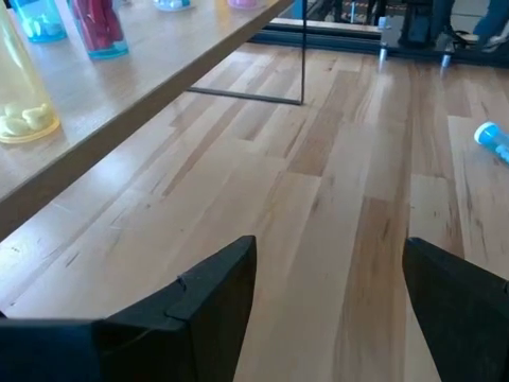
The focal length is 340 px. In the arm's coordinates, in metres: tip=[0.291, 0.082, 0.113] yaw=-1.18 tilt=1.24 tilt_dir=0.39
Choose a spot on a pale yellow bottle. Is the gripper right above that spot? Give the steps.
Pale yellow bottle: at (4, 86)
Spot straight below the gripper: below the image
Gap right in the image ≈ -0.115 m
Gap up in the image ≈ 0.043 m
Image right, in the arm's axes = (cos(yaw), sin(yaw)) = (cos(-1.18), sin(-1.18)) = (0.381, -0.925)
Image up, in the arm's axes = (-sin(yaw), cos(yaw)) = (0.925, 0.381)
Move = gap right · image right + gap up · image up = -0.115 · (0.381, -0.925) + 0.043 · (0.925, 0.381) = (-0.004, 0.123) m
New position = tip + move = (0.291, 0.082) + (-0.004, 0.123) = (0.287, 0.205) m
Length of the move = √((-0.004)² + 0.123²) = 0.123 m
Lined up (within 0.02 m)? 0.123 ≥ 0.02, so no
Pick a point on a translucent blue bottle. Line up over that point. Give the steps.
Translucent blue bottle: at (52, 32)
Spot straight below the gripper: below the image
Gap right in the image ≈ -0.170 m
Gap up in the image ≈ 0.157 m
Image right, in the arm's axes = (cos(yaw), sin(yaw)) = (cos(-1.18), sin(-1.18)) = (0.381, -0.925)
Image up, in the arm's axes = (-sin(yaw), cos(yaw)) = (0.925, 0.381)
Move = gap right · image right + gap up · image up = -0.170 · (0.381, -0.925) + 0.157 · (0.925, 0.381) = (0.080, 0.217) m
New position = tip + move = (0.291, 0.082) + (0.080, 0.217) = (0.371, 0.299) m
Length of the move = √(0.080² + 0.217²) = 0.231 m
Already lined up (within 0.02 m)? 0.231 ≥ 0.02, so no
